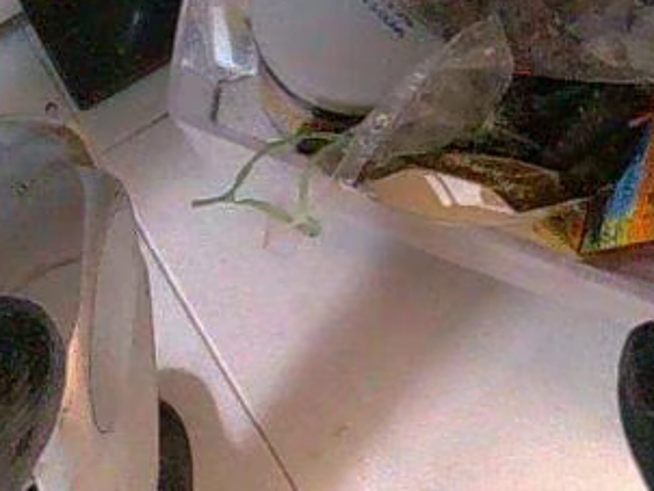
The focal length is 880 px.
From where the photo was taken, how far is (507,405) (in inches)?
22.28

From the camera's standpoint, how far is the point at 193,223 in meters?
0.58

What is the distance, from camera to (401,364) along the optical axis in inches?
22.64

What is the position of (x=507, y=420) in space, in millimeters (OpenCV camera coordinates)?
(115, 113, 565)

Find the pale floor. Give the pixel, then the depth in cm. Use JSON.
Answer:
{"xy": [464, 481], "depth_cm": 56.0}

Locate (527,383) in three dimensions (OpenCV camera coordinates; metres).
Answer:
(0.128, 0.089, 0.567)

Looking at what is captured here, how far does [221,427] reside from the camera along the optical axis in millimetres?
570

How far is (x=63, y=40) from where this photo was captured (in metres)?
0.53

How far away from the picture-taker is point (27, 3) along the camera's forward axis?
51.8 centimetres

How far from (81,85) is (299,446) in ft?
0.88

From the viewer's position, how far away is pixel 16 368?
9.0cm

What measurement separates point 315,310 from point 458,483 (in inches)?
5.67

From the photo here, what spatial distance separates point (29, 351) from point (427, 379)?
49.5 centimetres

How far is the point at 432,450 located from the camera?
1.852 feet
